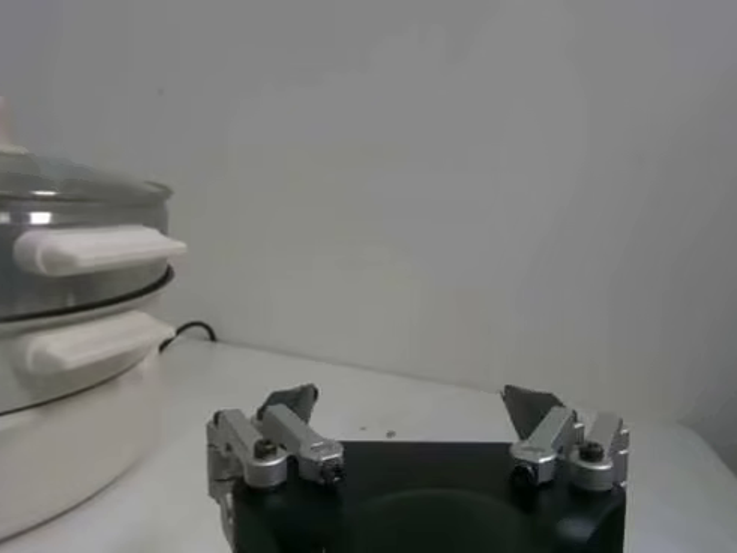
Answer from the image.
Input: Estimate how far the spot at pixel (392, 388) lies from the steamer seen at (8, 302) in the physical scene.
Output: 41 centimetres.
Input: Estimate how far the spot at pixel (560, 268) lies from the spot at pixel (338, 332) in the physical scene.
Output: 29 centimetres.
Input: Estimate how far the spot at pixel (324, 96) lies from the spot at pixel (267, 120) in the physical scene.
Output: 8 centimetres.
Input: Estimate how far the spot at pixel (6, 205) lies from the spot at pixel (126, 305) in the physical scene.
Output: 10 centimetres.
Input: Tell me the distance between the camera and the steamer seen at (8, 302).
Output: 27 centimetres.
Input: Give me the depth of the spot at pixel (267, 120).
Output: 63 centimetres.
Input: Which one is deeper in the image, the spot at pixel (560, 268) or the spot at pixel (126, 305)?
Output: The spot at pixel (560, 268).
